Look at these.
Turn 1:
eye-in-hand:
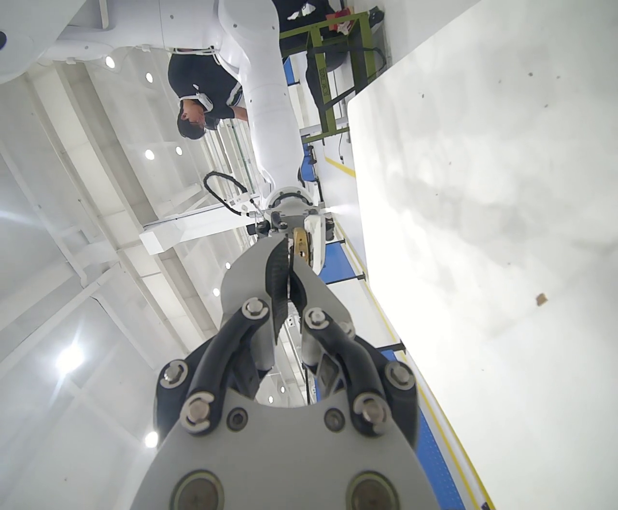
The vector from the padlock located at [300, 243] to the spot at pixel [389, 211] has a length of 1.2 feet.
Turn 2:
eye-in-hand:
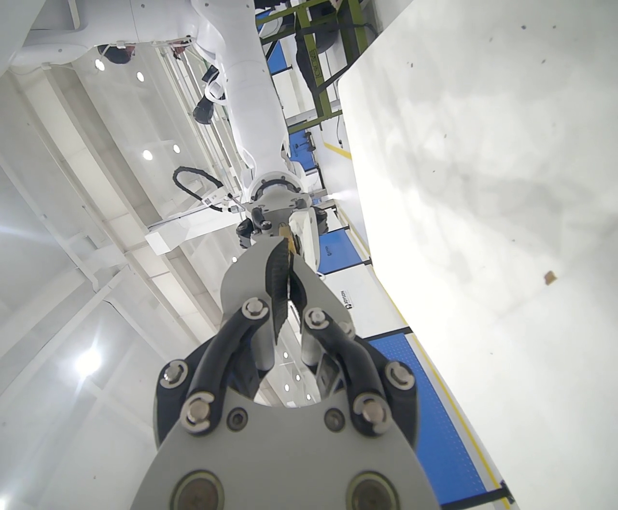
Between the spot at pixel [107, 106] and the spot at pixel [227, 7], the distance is 14.2 feet.
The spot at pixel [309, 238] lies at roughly 0.6 feet from the camera.
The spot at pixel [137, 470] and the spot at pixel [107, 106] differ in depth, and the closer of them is the spot at pixel [137, 470].
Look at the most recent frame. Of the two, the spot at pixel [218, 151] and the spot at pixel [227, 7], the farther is the spot at pixel [218, 151].
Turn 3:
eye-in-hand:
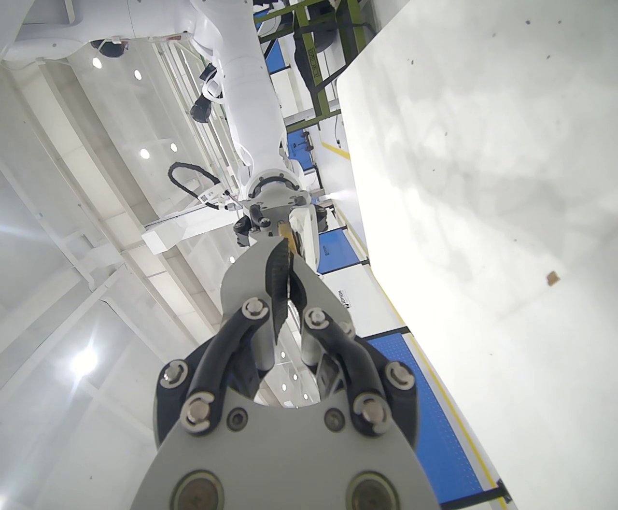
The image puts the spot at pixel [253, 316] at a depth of 0.3 feet.
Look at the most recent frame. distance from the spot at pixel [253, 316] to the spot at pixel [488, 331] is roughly 1.0 feet
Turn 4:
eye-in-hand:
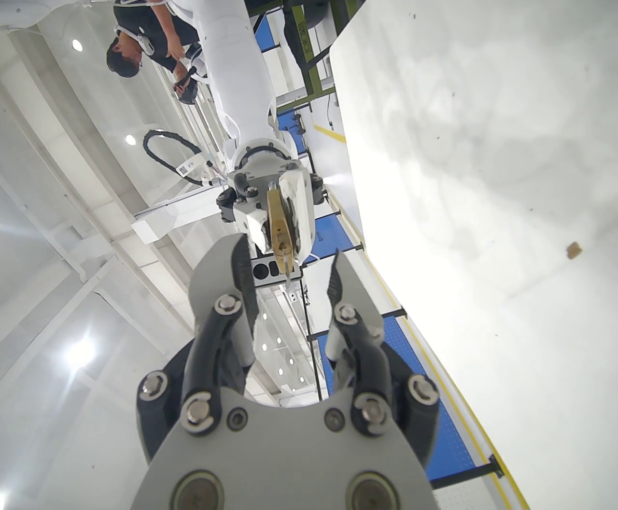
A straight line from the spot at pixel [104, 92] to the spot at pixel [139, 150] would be 3.0 feet long.
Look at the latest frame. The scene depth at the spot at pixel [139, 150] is 12.2 feet.
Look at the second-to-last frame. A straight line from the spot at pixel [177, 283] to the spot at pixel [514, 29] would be 13.6 feet long.
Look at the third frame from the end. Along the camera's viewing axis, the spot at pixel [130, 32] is 1.0 feet out.
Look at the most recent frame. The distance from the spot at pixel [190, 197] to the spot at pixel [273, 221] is 13.1 feet.
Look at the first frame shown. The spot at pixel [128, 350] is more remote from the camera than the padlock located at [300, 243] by 9.0 feet.
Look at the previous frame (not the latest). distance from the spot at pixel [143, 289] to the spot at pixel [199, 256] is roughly 4.5 feet
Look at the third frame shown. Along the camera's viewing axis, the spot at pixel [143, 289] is 11.2 feet out.
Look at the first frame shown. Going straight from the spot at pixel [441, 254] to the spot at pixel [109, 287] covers 12.2 feet.
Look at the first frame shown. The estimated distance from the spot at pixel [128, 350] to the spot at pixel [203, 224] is 6.9 feet.
